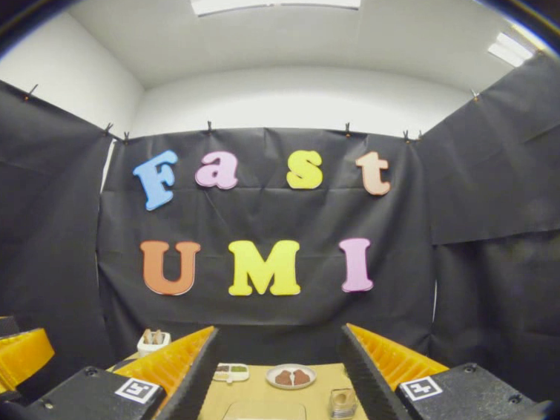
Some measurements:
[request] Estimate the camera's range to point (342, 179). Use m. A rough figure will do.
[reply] 1.30
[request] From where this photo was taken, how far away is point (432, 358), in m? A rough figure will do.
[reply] 0.85
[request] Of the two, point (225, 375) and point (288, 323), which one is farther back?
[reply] point (288, 323)
